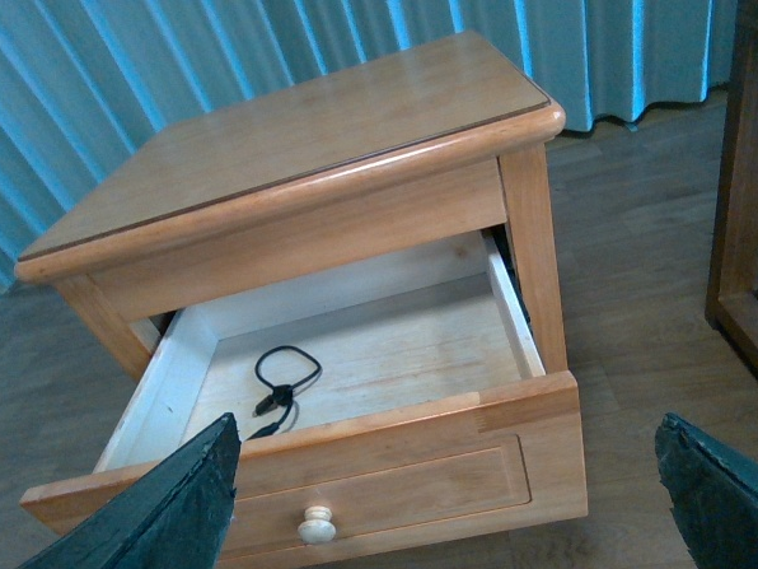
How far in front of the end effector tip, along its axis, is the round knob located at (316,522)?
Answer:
The fingertips would draw level with the round knob located at (316,522) after a forward move of 0.142 m.
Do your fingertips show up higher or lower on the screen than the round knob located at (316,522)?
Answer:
The fingertips are higher in the picture.
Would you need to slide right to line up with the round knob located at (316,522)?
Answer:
No.
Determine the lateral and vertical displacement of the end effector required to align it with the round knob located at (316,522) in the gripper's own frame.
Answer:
To line the gripper up with the round knob located at (316,522) in its own frame, it should move 0.061 m to the left and 0.217 m down.
